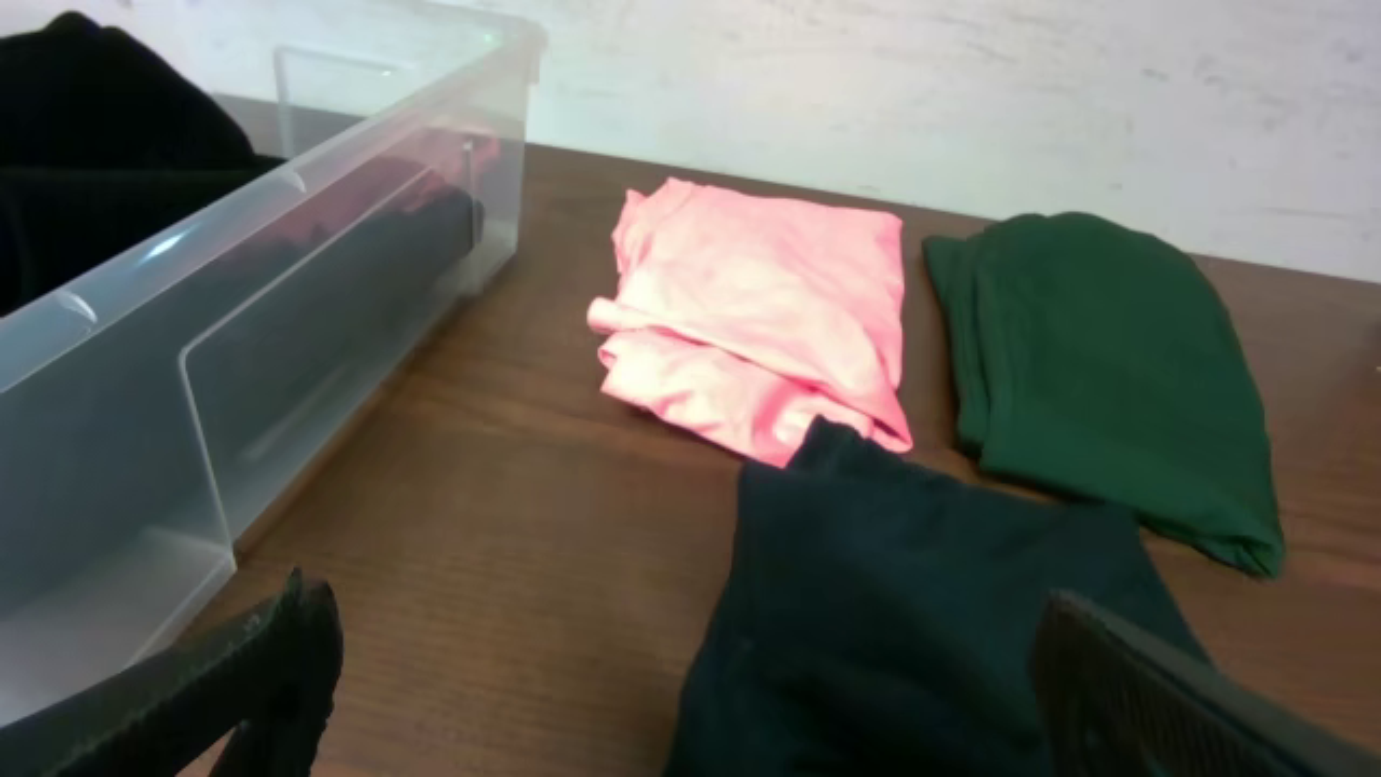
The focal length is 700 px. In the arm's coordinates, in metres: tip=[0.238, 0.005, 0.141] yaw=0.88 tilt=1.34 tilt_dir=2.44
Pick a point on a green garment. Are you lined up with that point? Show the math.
Green garment: pixel (1110, 400)
Where the gripper would land if lowered vertically: below the image
Gap right in the image ≈ 0.213 m
Gap up in the image ≈ 0.213 m
Image right, in the arm's axes = (cos(yaw), sin(yaw)) = (cos(0.88), sin(0.88)) = (0.637, 0.771)
Image up, in the arm's axes = (-sin(yaw), cos(yaw)) = (-0.771, 0.637)
Move = gap right · image right + gap up · image up = 0.213 · (0.637, 0.771) + 0.213 · (-0.771, 0.637) = (-0.029, 0.300) m
Target = tip + move = (0.238, 0.005) + (-0.029, 0.300) = (0.209, 0.305) m
Distance to move = √((-0.029)² + 0.300²) = 0.301 m
Lined up (within 0.02 m)? 0.301 ≥ 0.02, so no
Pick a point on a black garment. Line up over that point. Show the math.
Black garment: pixel (855, 678)
Where the gripper would land if lowered vertically: below the image
Gap right in the image ≈ 0.062 m
Gap up in the image ≈ 0.066 m
Image right, in the arm's axes = (cos(yaw), sin(yaw)) = (cos(0.88), sin(0.88)) = (0.637, 0.771)
Image up, in the arm's axes = (-sin(yaw), cos(yaw)) = (-0.771, 0.637)
Move = gap right · image right + gap up · image up = 0.062 · (0.637, 0.771) + 0.066 · (-0.771, 0.637) = (-0.011, 0.090) m
Target = tip + move = (0.238, 0.005) + (-0.011, 0.090) = (0.227, 0.095) m
Distance to move = √((-0.011)² + 0.090²) = 0.091 m
Lined up already (within 0.02 m)? 0.091 ≥ 0.02, so no
